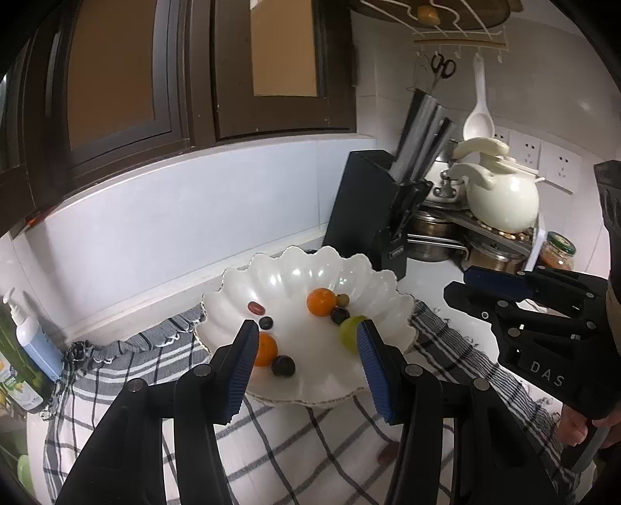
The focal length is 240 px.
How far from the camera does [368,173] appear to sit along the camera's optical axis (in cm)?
32.5

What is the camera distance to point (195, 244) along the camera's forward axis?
365 mm

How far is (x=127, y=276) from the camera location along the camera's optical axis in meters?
0.305

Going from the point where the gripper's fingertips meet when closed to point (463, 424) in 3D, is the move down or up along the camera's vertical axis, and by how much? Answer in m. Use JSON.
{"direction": "down", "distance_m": 0.018}

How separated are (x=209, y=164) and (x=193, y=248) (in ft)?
0.461

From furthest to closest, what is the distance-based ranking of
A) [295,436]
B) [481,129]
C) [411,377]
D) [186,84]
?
1. [481,129]
2. [186,84]
3. [295,436]
4. [411,377]

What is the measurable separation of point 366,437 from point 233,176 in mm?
405

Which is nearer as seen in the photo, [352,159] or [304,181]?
[352,159]

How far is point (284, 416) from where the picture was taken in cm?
23.1

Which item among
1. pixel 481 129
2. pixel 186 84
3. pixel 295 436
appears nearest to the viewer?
pixel 295 436

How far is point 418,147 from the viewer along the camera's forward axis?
25.9 centimetres

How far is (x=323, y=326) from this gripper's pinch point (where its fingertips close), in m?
0.218

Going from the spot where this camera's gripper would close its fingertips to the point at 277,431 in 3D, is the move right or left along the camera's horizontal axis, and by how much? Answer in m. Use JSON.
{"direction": "left", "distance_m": 0.033}

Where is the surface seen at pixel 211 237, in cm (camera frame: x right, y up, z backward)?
(-16.2, 4.5, -37.8)

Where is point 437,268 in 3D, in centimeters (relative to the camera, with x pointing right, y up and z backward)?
(28.2, -0.9, -46.4)

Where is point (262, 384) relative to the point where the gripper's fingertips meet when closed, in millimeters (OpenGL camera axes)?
(-51, -102, -113)

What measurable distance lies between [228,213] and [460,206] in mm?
451

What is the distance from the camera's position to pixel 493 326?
9.7cm

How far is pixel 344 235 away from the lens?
423 millimetres

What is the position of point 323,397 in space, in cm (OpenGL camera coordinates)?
(1.8, -14.8, -23.5)

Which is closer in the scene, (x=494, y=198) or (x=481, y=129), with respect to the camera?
(x=494, y=198)

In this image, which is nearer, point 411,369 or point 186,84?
point 411,369

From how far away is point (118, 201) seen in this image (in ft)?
0.832

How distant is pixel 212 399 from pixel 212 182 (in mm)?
342

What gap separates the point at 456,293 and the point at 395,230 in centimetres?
24.3

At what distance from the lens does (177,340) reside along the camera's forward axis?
0.324 m

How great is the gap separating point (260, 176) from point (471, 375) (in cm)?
45.0
